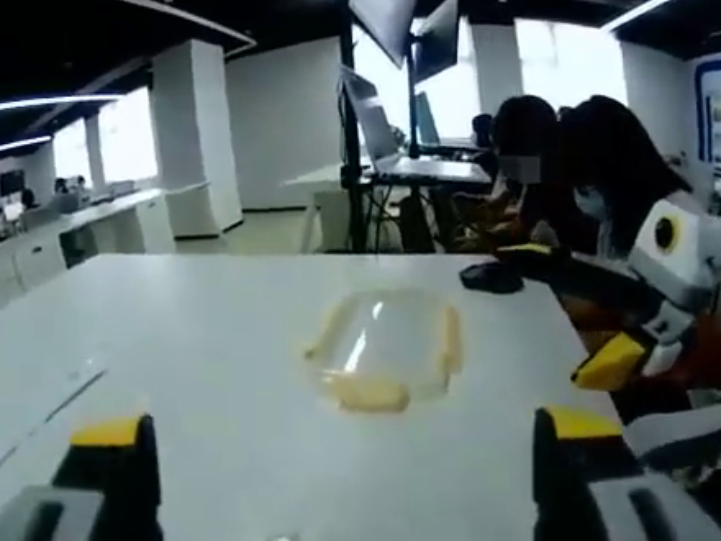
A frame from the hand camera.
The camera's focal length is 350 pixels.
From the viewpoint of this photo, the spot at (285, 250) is 129.7 in away.
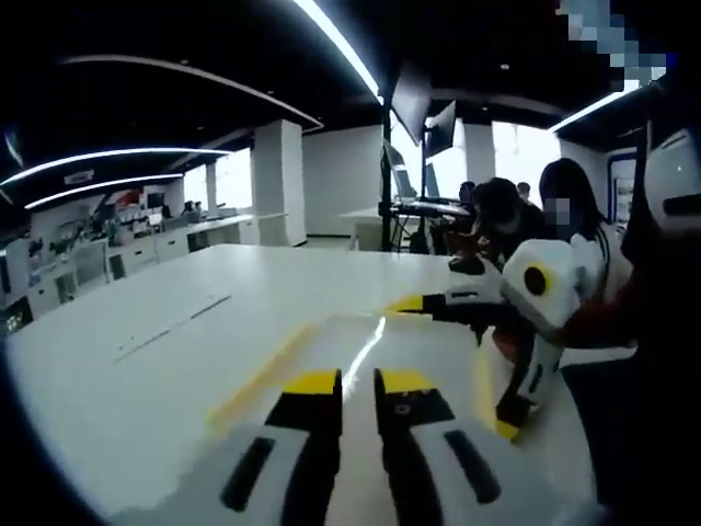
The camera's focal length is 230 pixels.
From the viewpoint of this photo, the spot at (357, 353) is 10.3 in away.
